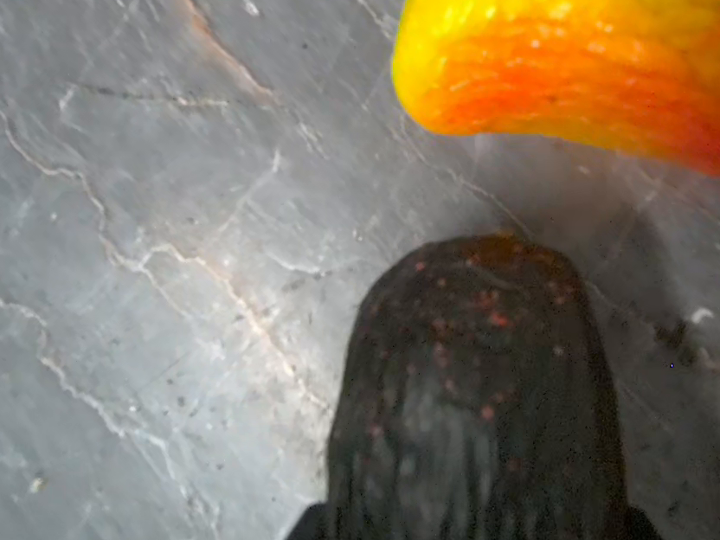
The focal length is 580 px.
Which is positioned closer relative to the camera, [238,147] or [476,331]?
[476,331]

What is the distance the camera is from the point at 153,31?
0.120 m

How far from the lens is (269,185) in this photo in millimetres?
119

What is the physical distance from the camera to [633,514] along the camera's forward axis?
3.37 inches

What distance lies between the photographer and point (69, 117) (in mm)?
128

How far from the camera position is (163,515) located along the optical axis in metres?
0.135

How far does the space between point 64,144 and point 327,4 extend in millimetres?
59

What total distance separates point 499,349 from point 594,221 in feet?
0.142

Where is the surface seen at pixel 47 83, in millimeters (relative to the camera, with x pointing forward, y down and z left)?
(128, -36, 60)

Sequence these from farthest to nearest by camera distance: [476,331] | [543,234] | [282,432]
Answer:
[282,432] → [543,234] → [476,331]

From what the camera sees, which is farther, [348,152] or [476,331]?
[348,152]

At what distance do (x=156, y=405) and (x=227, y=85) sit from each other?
2.42 inches

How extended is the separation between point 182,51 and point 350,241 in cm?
4.8

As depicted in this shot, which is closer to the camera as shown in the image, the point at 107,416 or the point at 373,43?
the point at 373,43

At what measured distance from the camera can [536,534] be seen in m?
0.068

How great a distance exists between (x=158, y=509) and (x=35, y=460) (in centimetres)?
2.7

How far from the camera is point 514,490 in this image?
68 mm

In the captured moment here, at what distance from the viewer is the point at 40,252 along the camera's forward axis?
13.4cm

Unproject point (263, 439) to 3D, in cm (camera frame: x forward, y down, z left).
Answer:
(12.7, 3.0, 1.7)

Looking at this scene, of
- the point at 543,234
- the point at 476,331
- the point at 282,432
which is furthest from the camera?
the point at 282,432

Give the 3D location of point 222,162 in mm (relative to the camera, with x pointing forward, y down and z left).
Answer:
(120, -20, 26)

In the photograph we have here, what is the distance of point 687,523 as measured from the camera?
0.106m
